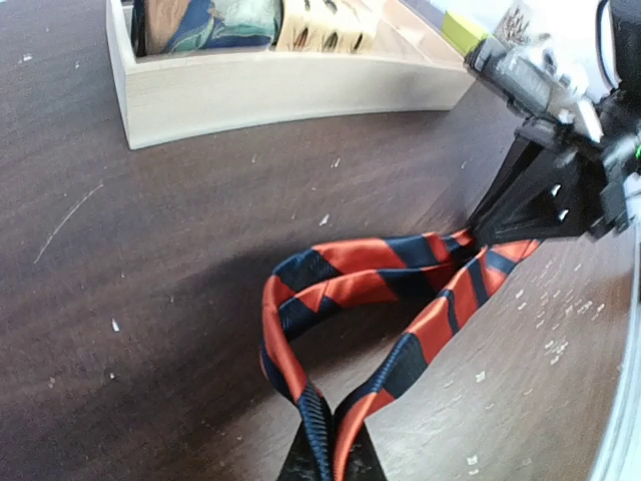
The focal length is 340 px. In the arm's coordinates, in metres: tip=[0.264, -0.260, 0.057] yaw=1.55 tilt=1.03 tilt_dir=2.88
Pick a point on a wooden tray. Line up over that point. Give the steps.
Wooden tray: at (174, 97)
Where the gripper would land: (292, 428)
Gap right in the picture: about -0.085 m
Gap up in the picture: about 0.143 m
Picture right, in the arm's axes = (cos(yaw), sin(yaw)) = (cos(1.55), sin(1.55)) = (0.021, 1.000)
Picture up, in the arm's axes = (-sin(yaw), cos(yaw)) = (-1.000, 0.021)
Move = gap right * picture right + gap up * picture up = -0.085 * (0.021, 1.000) + 0.143 * (-1.000, 0.021) = (-0.145, -0.082) m
Goal = tip + move = (0.264, -0.260) + (-0.145, -0.082) = (0.119, -0.342) m
Distance to move = sqrt((-0.145)^2 + (-0.082)^2) = 0.167 m
Lined up already (within 0.02 m)? 0.167 >= 0.02, so no
